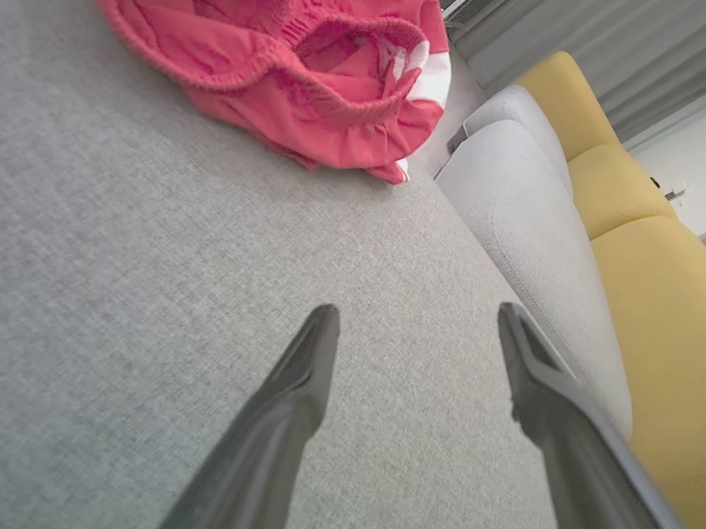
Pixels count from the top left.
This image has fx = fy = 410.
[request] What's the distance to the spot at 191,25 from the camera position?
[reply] About 7.0 in from the camera.
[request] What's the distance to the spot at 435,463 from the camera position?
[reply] About 7.6 in from the camera.
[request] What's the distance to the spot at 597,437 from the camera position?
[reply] About 2.4 in from the camera.
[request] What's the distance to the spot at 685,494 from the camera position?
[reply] About 24.9 in from the camera.
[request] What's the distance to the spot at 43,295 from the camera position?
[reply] About 5.0 in from the camera.
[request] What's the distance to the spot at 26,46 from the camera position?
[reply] About 6.3 in from the camera.
